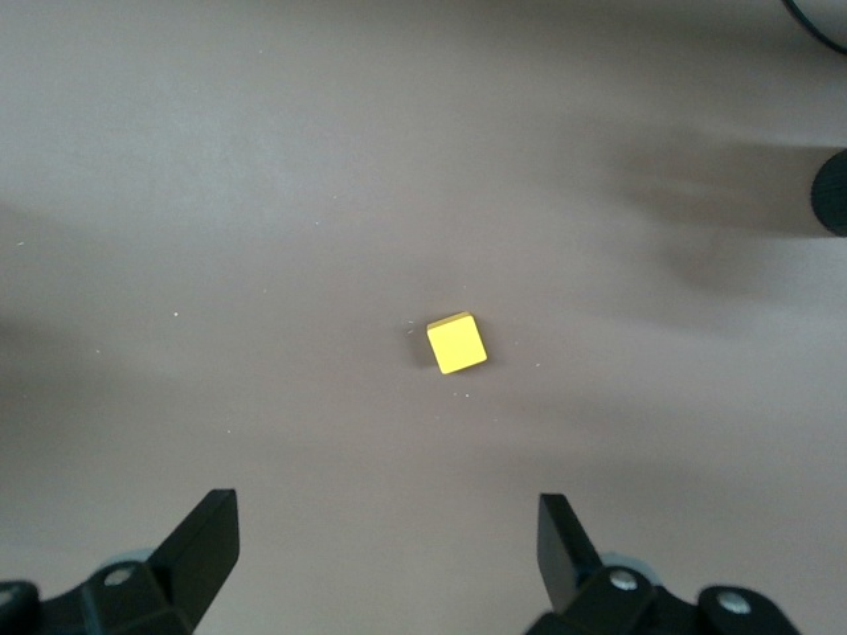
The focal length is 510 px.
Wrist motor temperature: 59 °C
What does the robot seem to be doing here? It seems to be getting ready to pick up a small yellow cube with its open gripper.
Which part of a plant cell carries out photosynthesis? The chloroplast
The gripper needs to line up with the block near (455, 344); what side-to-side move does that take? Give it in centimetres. 4.4cm right
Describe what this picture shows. A small yellow cube sits on a grey surface in front of two black gripper fingers, with a dark rounded object and part of a black cable at the right edge.
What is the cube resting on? The cube is resting on a plain grey surface.
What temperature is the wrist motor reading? 59 °C
